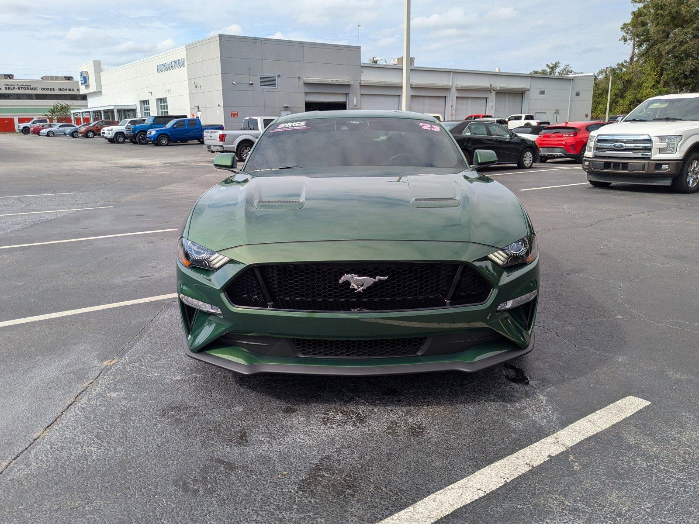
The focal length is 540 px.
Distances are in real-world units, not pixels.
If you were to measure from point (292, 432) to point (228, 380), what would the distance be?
711 millimetres

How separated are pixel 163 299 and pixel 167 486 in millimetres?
2706

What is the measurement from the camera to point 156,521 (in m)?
2.04

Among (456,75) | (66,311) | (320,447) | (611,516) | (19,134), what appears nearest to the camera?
(611,516)

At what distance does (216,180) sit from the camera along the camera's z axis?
49.9 ft

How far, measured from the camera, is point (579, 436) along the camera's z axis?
8.50 ft

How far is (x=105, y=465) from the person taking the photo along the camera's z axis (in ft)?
7.85

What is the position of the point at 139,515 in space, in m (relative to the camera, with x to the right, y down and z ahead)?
(-0.80, 0.97, 2.07)

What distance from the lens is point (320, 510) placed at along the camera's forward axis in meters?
2.10

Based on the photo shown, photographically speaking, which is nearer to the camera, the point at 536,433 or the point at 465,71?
the point at 536,433

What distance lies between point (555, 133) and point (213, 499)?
64.9ft

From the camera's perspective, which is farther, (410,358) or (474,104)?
(474,104)

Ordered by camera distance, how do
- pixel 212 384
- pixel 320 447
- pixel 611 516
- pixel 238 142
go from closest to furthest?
1. pixel 611 516
2. pixel 320 447
3. pixel 212 384
4. pixel 238 142

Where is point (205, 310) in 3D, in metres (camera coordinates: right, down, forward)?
(-0.74, 0.25, 2.77)

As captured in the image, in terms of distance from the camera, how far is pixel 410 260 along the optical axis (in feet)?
8.55

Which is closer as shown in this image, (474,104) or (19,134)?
(474,104)

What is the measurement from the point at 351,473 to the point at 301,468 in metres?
0.22

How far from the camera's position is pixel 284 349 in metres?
2.67

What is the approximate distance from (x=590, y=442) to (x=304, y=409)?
141 cm

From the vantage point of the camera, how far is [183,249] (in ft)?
9.78

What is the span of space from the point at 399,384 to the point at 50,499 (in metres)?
1.79

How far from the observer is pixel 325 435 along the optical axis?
2623mm

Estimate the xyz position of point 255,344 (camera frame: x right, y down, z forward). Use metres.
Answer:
(-0.47, 0.41, 2.69)
